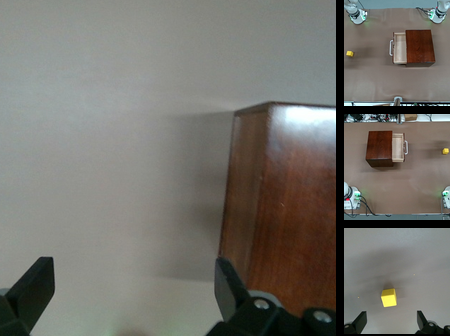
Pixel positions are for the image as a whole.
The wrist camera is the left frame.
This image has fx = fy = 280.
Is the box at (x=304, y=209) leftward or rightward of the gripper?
Right, that's it.

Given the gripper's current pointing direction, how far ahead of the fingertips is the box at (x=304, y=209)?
24.8 centimetres from the fingertips.

